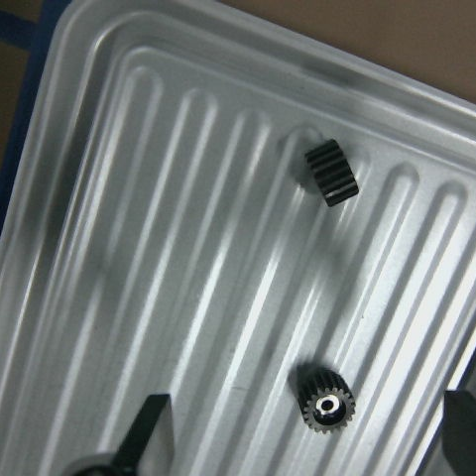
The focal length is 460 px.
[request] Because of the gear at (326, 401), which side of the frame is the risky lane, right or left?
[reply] Right
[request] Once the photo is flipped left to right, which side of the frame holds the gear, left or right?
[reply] Left
